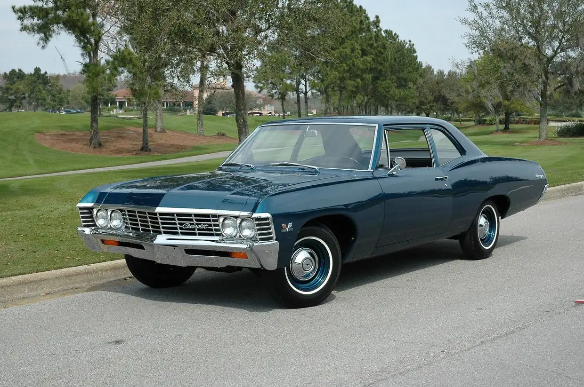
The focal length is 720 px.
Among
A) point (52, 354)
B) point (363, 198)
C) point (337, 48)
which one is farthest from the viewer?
point (337, 48)

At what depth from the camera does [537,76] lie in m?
39.7

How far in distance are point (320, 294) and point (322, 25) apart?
64.1 feet

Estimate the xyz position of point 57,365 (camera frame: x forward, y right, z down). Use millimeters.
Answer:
(4807, -1572, 1151)

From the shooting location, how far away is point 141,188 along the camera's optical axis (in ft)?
20.8

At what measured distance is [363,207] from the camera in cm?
641

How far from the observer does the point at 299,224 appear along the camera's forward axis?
579cm

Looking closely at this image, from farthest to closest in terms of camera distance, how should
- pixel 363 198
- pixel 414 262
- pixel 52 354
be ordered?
1. pixel 414 262
2. pixel 363 198
3. pixel 52 354

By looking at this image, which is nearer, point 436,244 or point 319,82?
point 436,244

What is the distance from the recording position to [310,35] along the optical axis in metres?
25.1

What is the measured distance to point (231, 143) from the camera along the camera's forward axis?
51.0 meters

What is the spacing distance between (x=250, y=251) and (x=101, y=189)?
74.1 inches

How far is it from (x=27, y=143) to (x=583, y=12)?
107ft

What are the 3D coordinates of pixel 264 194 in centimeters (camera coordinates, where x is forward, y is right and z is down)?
(571, -22, 1)

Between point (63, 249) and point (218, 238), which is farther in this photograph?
point (63, 249)

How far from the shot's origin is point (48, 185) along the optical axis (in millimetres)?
17602

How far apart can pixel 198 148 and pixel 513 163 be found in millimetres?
38320

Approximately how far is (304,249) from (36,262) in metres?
3.38

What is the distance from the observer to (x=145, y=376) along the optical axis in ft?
14.8

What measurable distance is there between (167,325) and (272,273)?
0.94m

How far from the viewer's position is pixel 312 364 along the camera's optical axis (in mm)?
4676

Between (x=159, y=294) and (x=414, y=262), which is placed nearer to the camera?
(x=159, y=294)

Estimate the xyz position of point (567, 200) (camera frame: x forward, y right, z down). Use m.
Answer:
(14.00, 5.38, 0.14)
